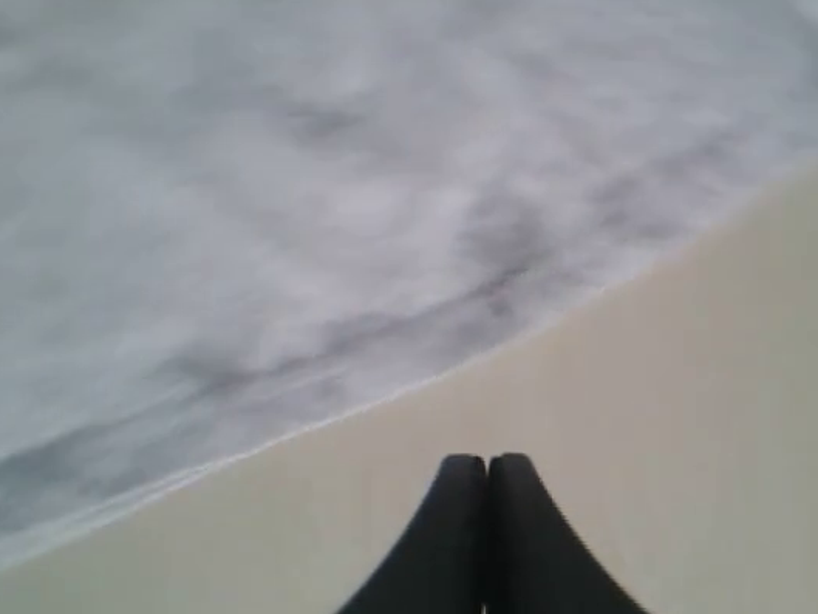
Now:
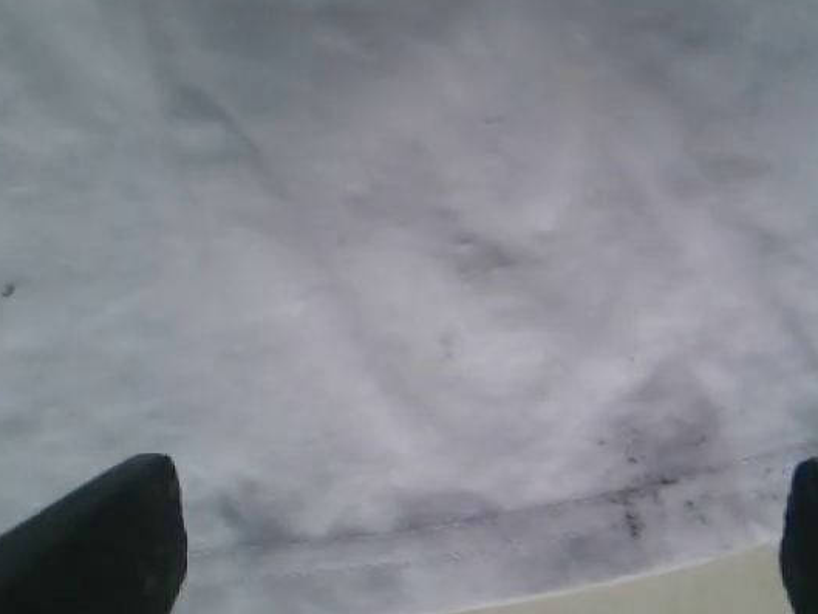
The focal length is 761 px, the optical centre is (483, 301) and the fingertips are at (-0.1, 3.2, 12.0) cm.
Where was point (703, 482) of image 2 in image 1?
[540, 265]
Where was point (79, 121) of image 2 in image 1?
out of view
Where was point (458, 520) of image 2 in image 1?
[372, 333]
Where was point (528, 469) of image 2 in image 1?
[412, 285]
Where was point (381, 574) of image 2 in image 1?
[329, 385]
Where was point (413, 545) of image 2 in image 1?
[346, 358]
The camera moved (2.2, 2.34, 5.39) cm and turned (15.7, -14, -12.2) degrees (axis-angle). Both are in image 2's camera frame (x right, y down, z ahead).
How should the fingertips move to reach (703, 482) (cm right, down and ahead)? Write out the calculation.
Same point in image 1: (540, 265)
Lens distortion: small
Corrected for the turn = (540, 265) rotated by (-15.7, 14, 12.2) degrees = (722, 515)
Disparity in y = 515 − 482 = 33 px
Pixels from centre = 515 − 301 = 214 px
Depth = (focal length × move down − pixels from centre × move ahead) / disparity = (761 × 2.34 − 214 × 5.39) / 33 = (1780.74 − 1153.46) / 33 = 627.28 / 33 = 19.0 cm
Right of the camera = (x − centre x) × depth / focal length = (703 − 483) × 19.0 / 761 = 5.5 cm
Down from the camera = (y − centre y) × depth / focal length = (482 − 301) × 19.0 / 761 = 4.5 cm
Offset = (right, down, depth) − fingertips = (5.5, 4.5, 19.0) − (-0.1, 3.2, 12.0) = (5.6, 1.3, 7.0) cm
Is that point where the fingertips would close? no
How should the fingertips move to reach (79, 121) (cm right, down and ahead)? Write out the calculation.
Same point in image 1: out of view, so can't triangulate
Depth ≈ 19.2 cm
Right of the camera = (x − centre x) × depth / focal length = (79 − 483) × 19.2 / 761 = -10.2 cm
Down from the camera = (y − centre y) × depth / focal length = (121 − 301) × 19.2 / 761 = -4.5 cm
Offset = (right, down, depth) − fingertips = (-10.2, -4.5, 19.2) − (-0.1, 3.2, 12.0) = (-10.1, -7.7, 7.2) cm
Is that point where the fingertips would close? no
